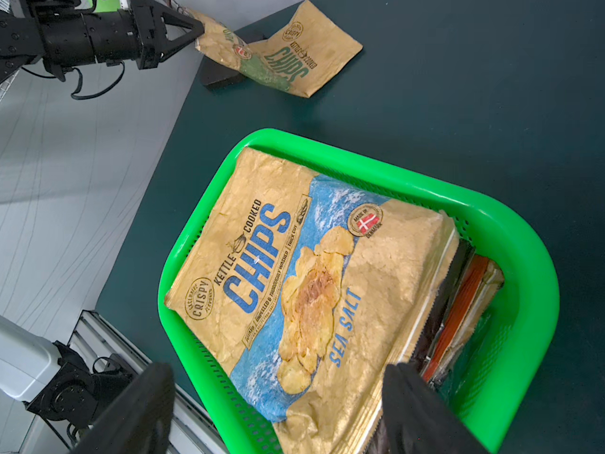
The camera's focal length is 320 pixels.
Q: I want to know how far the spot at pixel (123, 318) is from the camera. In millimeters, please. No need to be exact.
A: 611 mm from the camera.
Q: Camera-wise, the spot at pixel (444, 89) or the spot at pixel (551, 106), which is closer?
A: Pretty sure it's the spot at pixel (551, 106).
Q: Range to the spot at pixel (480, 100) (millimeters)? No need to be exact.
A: The camera is 371 mm from the spot at pixel (480, 100).
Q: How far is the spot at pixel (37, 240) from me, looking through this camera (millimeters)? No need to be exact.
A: Looks like 624 mm.
